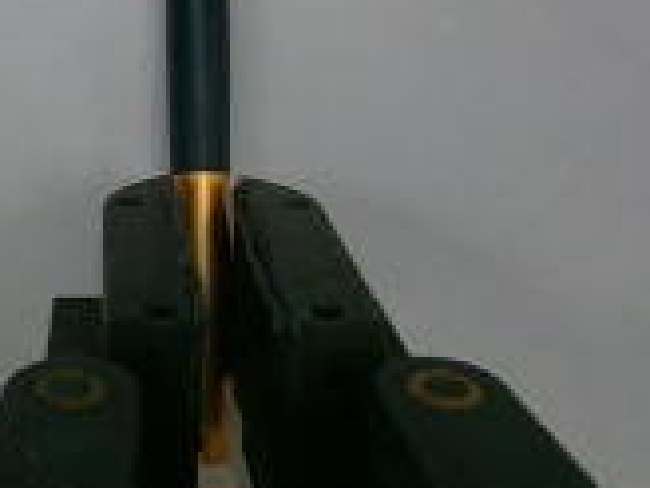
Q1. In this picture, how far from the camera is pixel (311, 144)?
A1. 11.7 cm

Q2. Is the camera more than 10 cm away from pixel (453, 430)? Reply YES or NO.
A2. NO

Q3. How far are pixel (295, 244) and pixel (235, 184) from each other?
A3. 2.1 cm

